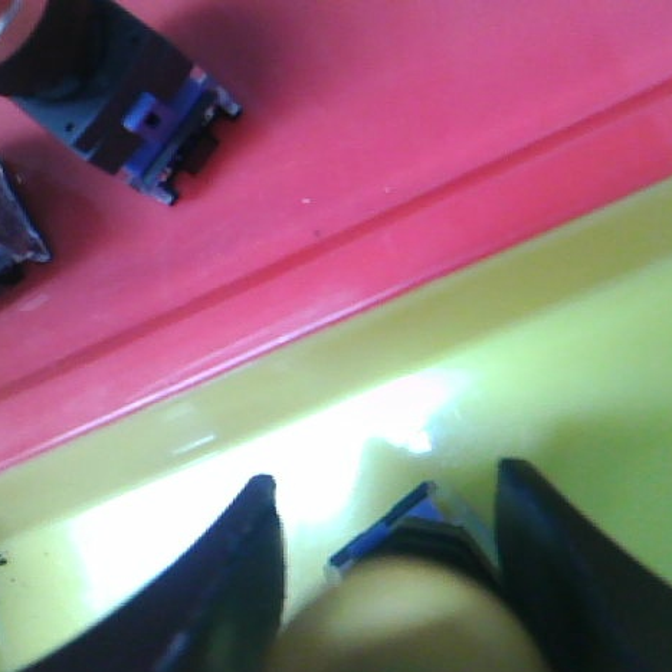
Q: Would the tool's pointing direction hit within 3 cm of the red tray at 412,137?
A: no
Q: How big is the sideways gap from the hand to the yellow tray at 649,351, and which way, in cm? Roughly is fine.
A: right by 5 cm
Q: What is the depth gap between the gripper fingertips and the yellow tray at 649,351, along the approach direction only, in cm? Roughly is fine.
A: 5 cm
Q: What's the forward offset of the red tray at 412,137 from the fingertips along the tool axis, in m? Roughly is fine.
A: 0.07 m
